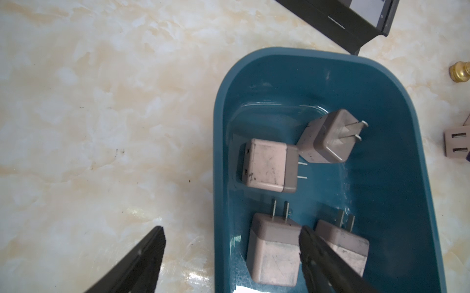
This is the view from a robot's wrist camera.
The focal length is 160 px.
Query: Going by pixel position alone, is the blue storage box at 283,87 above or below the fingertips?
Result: above
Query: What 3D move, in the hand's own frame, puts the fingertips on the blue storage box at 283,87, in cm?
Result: right: 4.8cm, then up: 6.2cm, then forward: 10.1cm
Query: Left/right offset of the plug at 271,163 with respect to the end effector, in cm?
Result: right: 3.3cm
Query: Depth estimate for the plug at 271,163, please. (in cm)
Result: 14.3cm
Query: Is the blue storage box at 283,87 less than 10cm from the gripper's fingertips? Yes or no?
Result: no
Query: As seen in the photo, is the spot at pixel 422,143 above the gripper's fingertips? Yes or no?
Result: yes
